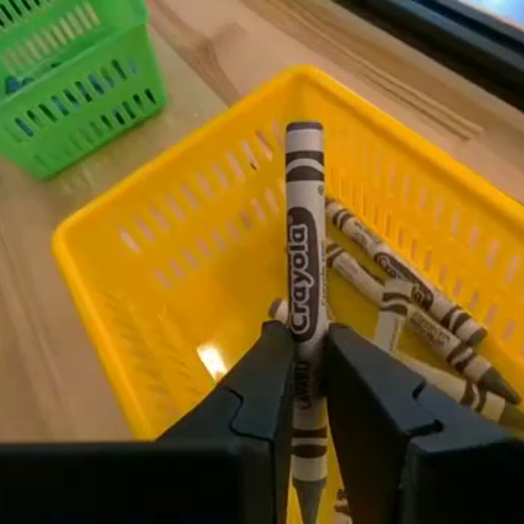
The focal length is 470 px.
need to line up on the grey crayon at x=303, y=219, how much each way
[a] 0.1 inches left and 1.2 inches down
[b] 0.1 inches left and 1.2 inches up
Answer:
b
